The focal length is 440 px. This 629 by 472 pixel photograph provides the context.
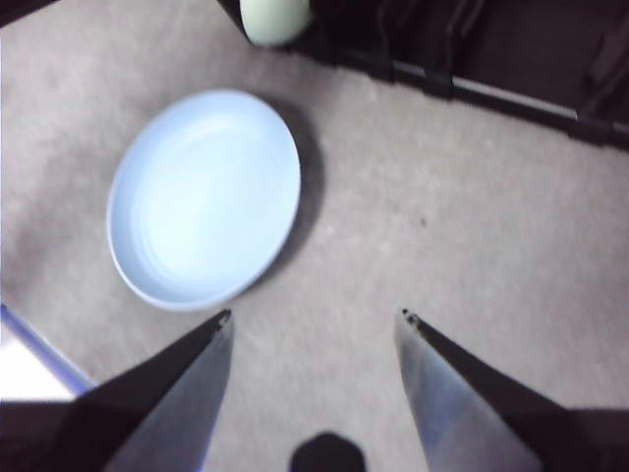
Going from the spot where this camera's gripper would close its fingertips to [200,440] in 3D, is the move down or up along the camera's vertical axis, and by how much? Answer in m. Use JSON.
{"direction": "down", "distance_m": 0.022}

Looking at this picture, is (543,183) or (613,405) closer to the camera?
(613,405)

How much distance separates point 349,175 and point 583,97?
0.586ft

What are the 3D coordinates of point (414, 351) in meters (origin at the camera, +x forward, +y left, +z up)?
(0.115, -0.024, -0.030)

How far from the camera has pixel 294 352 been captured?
0.35 metres

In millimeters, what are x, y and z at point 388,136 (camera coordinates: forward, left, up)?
(373, -56, 83)

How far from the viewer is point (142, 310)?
417 millimetres

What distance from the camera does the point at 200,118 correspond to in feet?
1.43

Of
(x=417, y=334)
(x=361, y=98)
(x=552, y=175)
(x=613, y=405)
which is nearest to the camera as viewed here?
(x=417, y=334)

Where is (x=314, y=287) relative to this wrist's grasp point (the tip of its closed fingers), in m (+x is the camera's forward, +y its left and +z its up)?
(0.228, 0.007, -0.018)

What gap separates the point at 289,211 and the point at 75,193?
27.6cm

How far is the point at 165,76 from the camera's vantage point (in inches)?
19.23

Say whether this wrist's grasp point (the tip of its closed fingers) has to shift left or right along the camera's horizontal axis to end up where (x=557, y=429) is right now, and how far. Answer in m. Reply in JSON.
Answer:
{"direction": "right", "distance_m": 0.033}

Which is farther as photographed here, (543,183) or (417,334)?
(543,183)

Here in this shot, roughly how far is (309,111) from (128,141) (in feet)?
0.69

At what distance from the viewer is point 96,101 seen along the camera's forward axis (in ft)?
1.70

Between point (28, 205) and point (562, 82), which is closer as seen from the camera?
point (562, 82)

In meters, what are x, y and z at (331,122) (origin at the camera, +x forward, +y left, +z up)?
(0.397, -0.008, 0.101)

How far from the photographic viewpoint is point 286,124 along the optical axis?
0.41m

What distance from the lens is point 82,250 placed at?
0.46 meters

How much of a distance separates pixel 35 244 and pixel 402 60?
42.9 cm

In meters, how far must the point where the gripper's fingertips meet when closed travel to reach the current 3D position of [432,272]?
0.21

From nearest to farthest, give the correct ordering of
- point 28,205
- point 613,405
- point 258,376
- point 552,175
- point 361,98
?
1. point 613,405
2. point 552,175
3. point 258,376
4. point 361,98
5. point 28,205

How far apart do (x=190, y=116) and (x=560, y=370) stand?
378mm

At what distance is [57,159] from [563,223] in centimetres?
52.1

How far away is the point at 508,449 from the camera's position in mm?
75

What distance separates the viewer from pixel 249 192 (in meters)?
0.41
